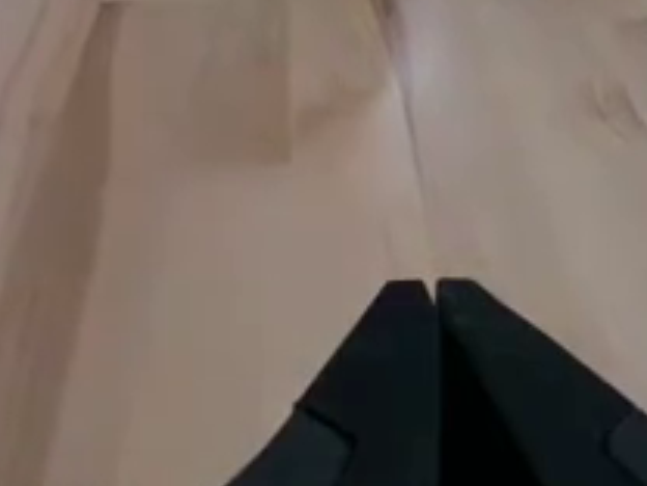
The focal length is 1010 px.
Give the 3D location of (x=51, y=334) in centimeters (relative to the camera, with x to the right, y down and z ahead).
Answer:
(-8.1, 2.7, 30.8)

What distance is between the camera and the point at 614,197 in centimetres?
35.1

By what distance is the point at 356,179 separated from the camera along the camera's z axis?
36.6cm

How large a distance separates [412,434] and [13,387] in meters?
0.240

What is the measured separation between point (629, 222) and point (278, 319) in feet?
0.409

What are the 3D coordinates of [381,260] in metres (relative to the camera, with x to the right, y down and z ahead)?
(0.019, 0.005, 0.330)

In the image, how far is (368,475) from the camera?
6.6 centimetres

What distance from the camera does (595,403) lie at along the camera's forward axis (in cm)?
7.6

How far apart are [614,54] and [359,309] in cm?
19.9

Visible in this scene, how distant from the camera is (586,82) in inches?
16.37

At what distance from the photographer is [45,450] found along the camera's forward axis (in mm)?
273

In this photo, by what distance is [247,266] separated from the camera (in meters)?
0.329

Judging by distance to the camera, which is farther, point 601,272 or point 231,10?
point 231,10

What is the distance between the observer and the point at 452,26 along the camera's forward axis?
459mm

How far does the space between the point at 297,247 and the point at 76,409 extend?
0.090m

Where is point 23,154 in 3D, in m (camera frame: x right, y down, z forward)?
(-0.115, -0.034, 0.387)

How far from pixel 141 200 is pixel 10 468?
118 mm

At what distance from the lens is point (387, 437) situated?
71mm
